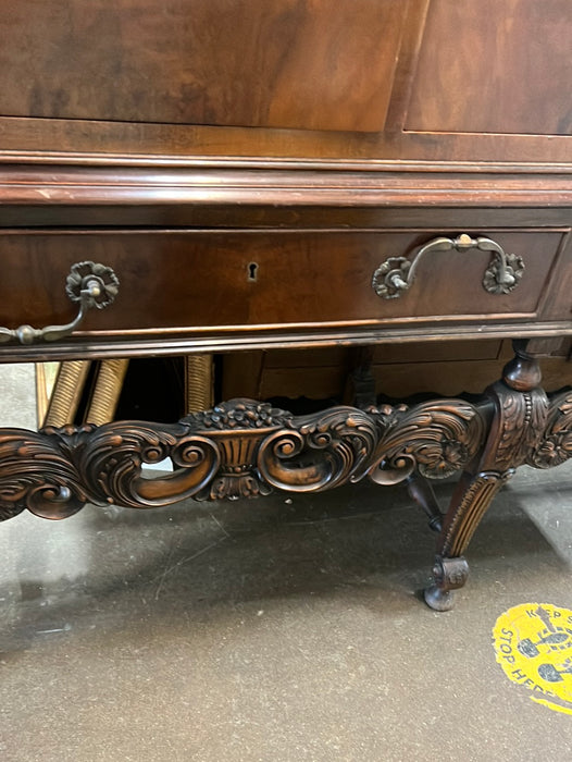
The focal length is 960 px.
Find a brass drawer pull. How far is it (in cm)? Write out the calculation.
Location: (407, 268)
Endpoints: (373, 273), (522, 260)
Apparent size = √((522 − 373)² + (273 − 260)²) = 150 px
True size ≈ 15.5 cm
Depth = focal length × true size / apparent size = 960 × 15.5 / 150 = 99.2 cm
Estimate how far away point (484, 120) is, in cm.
94.5
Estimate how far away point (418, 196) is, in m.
0.941
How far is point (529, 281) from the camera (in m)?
1.035
